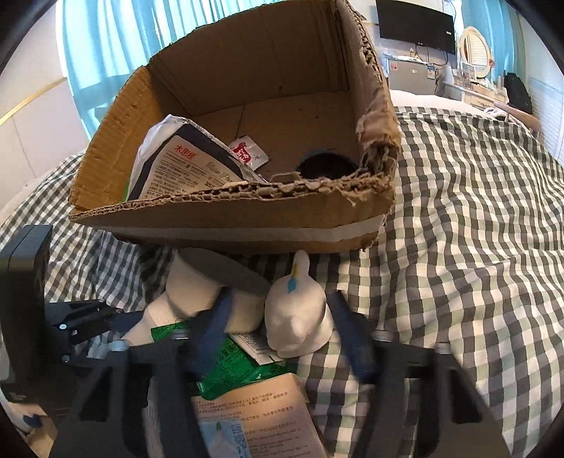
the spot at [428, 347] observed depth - 0.09 m.
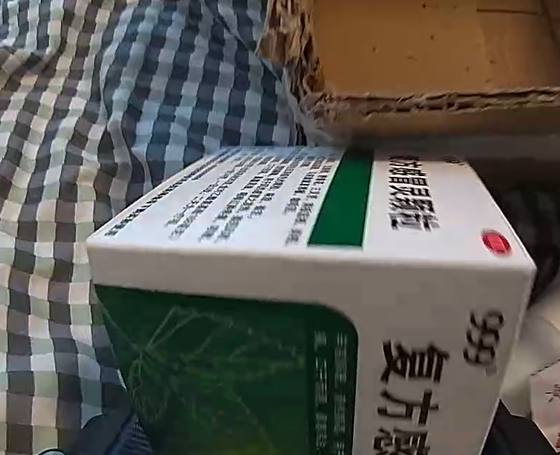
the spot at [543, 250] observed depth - 0.19 m.
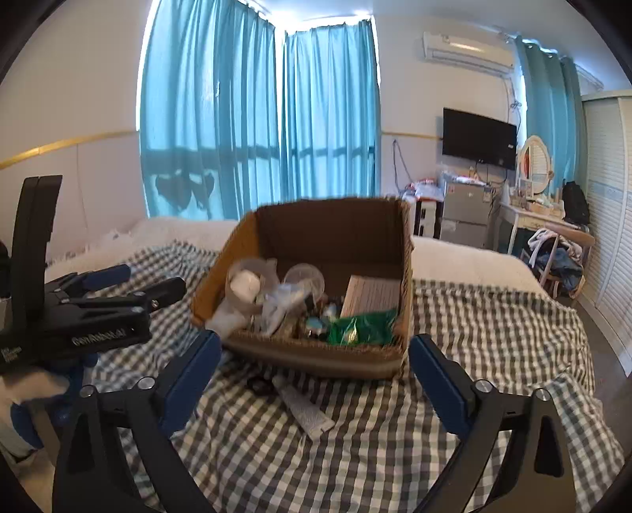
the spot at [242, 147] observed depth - 1.52 m.
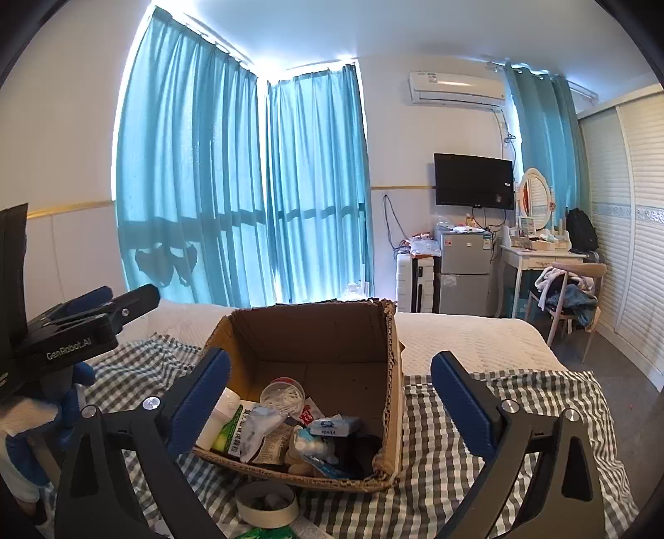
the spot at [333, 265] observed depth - 2.30 m.
